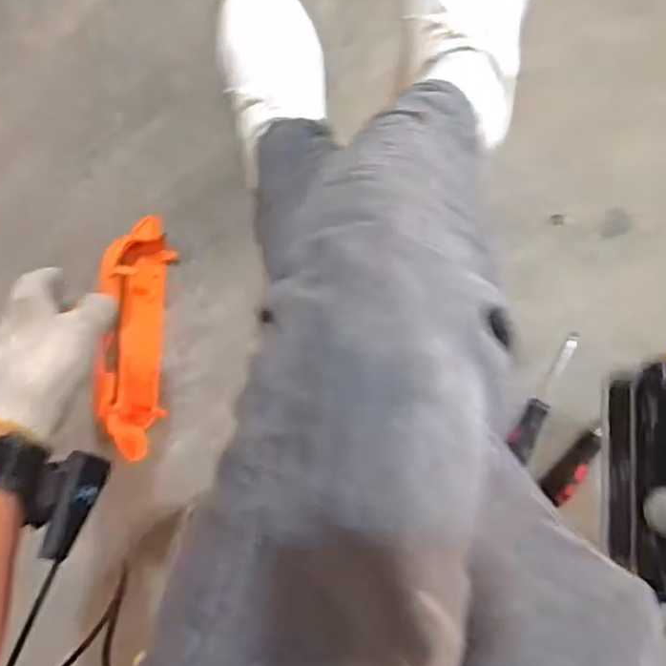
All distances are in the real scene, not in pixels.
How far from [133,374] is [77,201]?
0.679 feet

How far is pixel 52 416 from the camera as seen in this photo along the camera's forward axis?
46.2cm

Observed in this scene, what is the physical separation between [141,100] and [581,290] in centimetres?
57.9

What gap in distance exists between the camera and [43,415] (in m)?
0.455

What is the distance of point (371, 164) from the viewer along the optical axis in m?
0.380

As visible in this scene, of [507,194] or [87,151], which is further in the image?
[507,194]

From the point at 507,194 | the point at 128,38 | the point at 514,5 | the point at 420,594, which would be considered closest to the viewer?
the point at 420,594

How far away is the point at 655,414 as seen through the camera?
579 millimetres

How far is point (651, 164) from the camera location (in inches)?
34.26

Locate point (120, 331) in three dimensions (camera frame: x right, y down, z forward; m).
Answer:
(-0.245, -0.002, 0.802)

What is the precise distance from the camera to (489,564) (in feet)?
1.289

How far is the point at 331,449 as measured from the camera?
268 millimetres

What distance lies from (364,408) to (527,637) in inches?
7.95

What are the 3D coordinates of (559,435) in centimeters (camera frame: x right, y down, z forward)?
(28.2, 12.6, 89.6)

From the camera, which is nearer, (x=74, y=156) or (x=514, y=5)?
(x=514, y=5)

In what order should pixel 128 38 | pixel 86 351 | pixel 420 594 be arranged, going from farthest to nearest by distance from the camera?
pixel 128 38 > pixel 86 351 > pixel 420 594

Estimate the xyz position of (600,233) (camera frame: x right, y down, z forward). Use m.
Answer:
(0.333, -0.126, 0.883)

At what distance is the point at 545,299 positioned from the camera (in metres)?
0.888

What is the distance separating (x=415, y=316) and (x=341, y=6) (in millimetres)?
610

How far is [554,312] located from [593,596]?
21.13 inches

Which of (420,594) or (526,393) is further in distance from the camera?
(526,393)

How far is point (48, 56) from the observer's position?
2.457ft

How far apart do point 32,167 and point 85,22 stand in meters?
0.170
